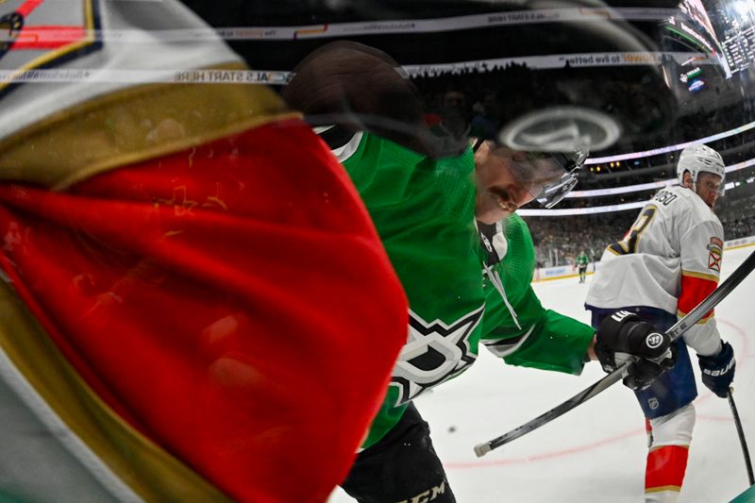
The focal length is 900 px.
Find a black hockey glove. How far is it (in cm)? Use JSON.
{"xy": [633, 348], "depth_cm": 298.1}
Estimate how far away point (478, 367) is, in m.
3.451
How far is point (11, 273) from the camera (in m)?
2.194
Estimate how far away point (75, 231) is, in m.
2.204
